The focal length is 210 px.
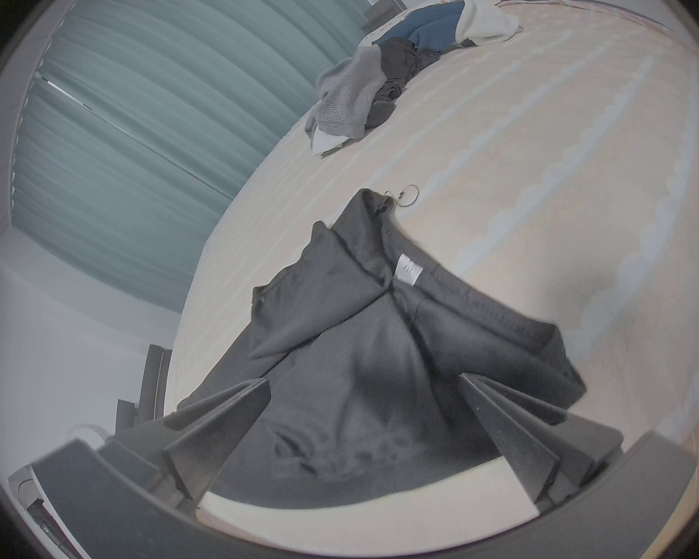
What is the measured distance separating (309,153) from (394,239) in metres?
0.404

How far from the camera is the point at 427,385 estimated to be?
0.334 ft

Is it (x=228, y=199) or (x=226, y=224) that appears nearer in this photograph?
(x=226, y=224)

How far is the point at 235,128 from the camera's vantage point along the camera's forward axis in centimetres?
108.2

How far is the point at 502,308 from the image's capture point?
0.306 feet

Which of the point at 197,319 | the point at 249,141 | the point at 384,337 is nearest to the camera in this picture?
the point at 384,337

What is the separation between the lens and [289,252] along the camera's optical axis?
282mm

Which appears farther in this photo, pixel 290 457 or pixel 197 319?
pixel 197 319

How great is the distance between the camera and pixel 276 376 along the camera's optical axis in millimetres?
193

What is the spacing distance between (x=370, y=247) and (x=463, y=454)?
14.9cm

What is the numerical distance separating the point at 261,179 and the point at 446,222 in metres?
0.808

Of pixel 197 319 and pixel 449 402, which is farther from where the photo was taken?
pixel 197 319

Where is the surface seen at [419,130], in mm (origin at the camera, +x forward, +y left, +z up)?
(206, -82, 180)

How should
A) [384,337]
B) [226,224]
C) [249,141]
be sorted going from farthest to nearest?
1. [249,141]
2. [226,224]
3. [384,337]

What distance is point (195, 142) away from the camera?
1.046 m

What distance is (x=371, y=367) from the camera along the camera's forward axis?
130mm

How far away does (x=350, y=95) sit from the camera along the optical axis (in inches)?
9.60

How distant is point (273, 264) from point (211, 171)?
1487mm

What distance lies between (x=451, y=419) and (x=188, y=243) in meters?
2.122

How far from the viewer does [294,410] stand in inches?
6.20

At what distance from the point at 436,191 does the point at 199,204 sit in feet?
5.958

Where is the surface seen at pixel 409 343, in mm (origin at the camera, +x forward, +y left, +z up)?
(118, -36, -39)

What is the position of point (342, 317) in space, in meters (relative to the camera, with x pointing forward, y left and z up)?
(0.159, 0.006, -0.030)
